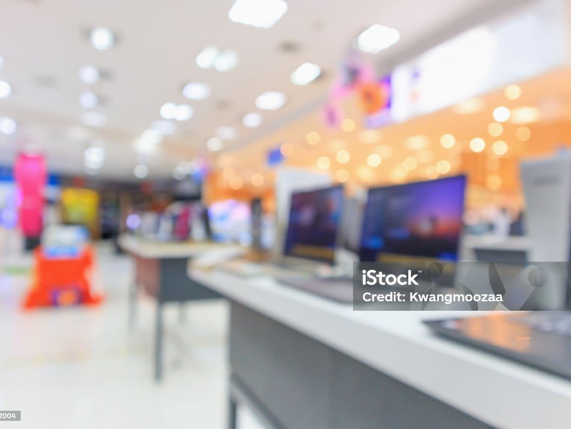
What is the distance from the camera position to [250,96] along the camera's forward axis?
5.92 m

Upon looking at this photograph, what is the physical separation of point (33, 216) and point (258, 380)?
11.5m

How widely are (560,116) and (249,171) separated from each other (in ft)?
32.6

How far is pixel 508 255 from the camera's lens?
190 centimetres

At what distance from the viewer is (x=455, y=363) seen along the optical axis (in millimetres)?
466

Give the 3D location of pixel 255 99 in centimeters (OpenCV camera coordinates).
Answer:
(-46, -180, 612)

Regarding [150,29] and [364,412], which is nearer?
[364,412]

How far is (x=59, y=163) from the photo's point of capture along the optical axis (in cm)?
1472

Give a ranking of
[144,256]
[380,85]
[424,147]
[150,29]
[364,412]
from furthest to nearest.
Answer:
[424,147]
[380,85]
[144,256]
[150,29]
[364,412]

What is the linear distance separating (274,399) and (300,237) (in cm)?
66

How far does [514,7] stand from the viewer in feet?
10.6

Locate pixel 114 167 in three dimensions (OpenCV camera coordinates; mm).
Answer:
(-6719, -1844, 15389)

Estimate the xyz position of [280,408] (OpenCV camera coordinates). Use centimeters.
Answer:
(-1, 58, 117)

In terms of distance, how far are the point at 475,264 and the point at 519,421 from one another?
7.4 inches

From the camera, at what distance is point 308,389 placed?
1.03 m

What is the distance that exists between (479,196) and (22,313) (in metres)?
9.44

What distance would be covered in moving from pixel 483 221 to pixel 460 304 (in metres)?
6.27

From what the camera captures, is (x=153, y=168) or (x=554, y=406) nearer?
(x=554, y=406)

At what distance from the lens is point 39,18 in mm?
3571

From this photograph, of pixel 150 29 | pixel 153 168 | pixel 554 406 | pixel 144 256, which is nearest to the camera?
pixel 554 406

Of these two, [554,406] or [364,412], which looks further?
[364,412]

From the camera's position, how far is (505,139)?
7863 millimetres

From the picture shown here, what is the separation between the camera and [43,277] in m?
4.88
